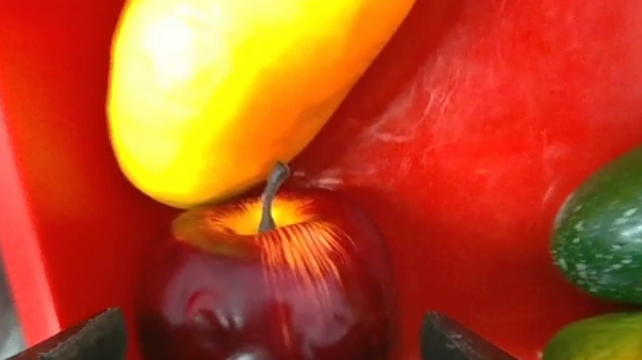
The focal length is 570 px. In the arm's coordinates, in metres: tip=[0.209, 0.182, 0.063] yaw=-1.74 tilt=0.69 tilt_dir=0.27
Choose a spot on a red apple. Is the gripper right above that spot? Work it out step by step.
Red apple: at (268, 310)
Going straight down, the gripper lands at: (269, 326)
Gap right in the picture ~ 0.006 m
Gap up in the picture ~ 0.011 m
Picture right, in the arm's axes = (cos(yaw), sin(yaw)) = (cos(-1.74), sin(-1.74)) = (-0.168, -0.986)
Picture up, in the arm's axes = (-sin(yaw), cos(yaw)) = (0.986, -0.168)
Move = gap right * picture right + gap up * picture up = 0.006 * (-0.168, -0.986) + 0.011 * (0.986, -0.168) = (0.010, -0.008) m
Goal = tip + move = (0.209, 0.182) + (0.010, -0.008) = (0.219, 0.174) m
Length of the move = sqrt(0.010**2 + (-0.008)**2) = 0.013 m
Lined up (within 0.02 m)? 0.013 < 0.02, so yes
